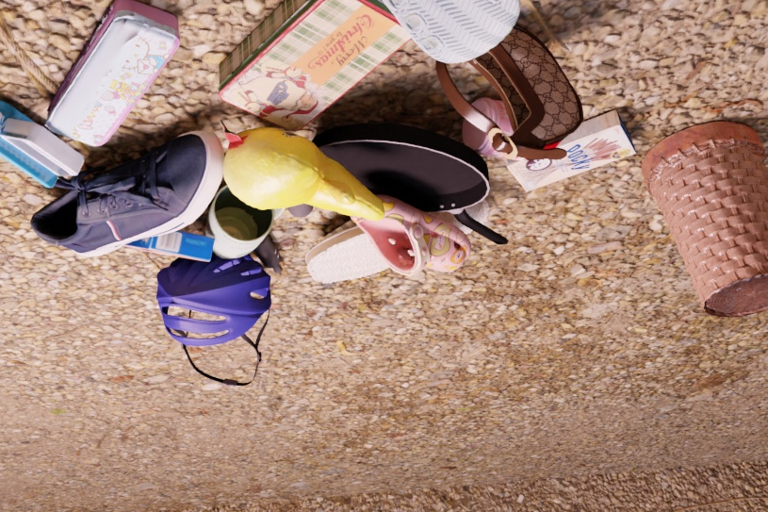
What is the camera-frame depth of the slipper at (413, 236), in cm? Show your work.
Edge pixels: (356, 219), (464, 262)
True span parallel to the image plane ≈ 15.3 cm
Span in pixels = sqrt((464 - 356)^2 + (262 - 219)^2) = 116 px
Focal length ≈ 860 px
Distance from the camera = focal length * true span / span in pixels = 860 * 15.3 / 116 = 113.4 cm
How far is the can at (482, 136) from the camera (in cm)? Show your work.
Edge pixels: (488, 97), (488, 157)
True span parallel to the image plane ≈ 7.1 cm
Span in pixels = 157 - 97 = 60 px
Distance from the camera = focal length * true span / span in pixels = 860 * 7.1 / 60 = 101.8 cm
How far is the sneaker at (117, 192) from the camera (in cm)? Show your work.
Edge pixels: (32, 229), (223, 154)
True span parallel to the image plane ≈ 24.6 cm
Span in pixels = sqrt((223 - 32)^2 + (229 - 154)^2) = 205 px
Distance from the camera = focal length * true span / span in pixels = 860 * 24.6 / 205 = 103.2 cm
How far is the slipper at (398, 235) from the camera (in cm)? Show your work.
Edge pixels: (306, 256), (468, 240)
True span parallel to the image plane ≈ 23.3 cm
Span in pixels = sqrt((468 - 306)^2 + (256 - 240)^2) = 163 px
Distance from the camera = focal length * true span / span in pixels = 860 * 23.3 / 163 = 122.9 cm
